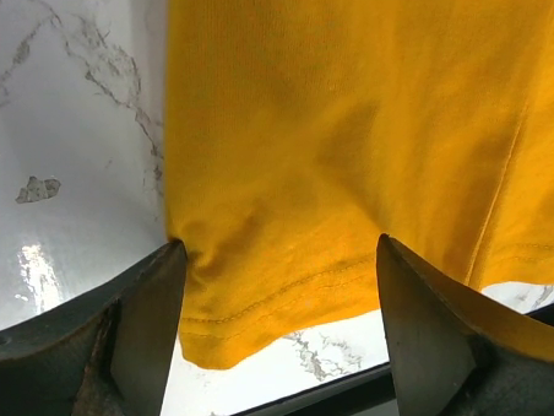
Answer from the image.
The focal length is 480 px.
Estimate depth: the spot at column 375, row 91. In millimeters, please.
approx. 138 millimeters
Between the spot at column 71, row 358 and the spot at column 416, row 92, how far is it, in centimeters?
approx. 12.1 centimeters
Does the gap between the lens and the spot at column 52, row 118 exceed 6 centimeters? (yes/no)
yes
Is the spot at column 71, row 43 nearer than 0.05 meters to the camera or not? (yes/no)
no
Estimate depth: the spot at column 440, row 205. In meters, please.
approx. 0.185 meters
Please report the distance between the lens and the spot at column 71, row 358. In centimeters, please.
approx. 7.2 centimeters
